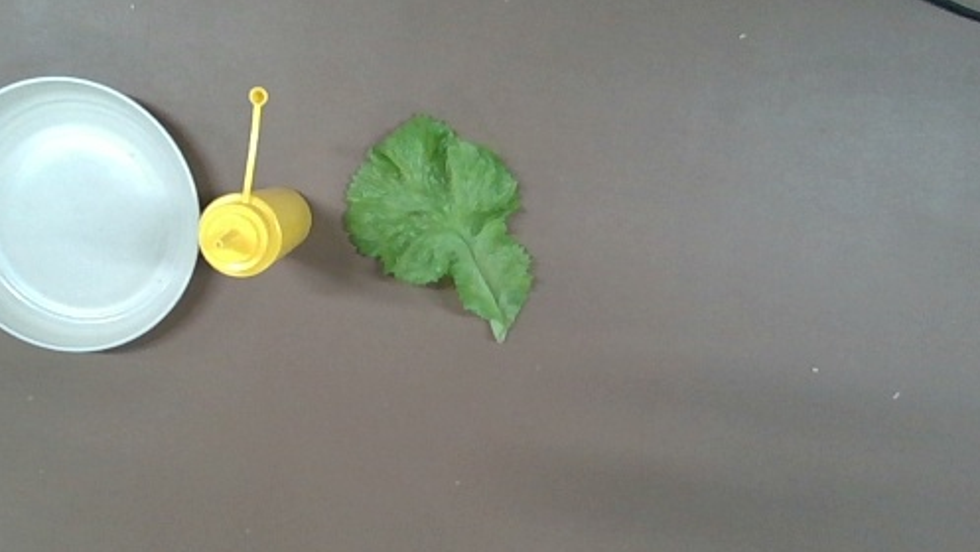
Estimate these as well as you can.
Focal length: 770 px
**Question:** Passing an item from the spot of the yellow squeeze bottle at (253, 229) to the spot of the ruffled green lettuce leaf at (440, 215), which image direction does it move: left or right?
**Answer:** Right

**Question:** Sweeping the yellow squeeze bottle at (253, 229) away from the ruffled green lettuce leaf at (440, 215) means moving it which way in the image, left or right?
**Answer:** Left

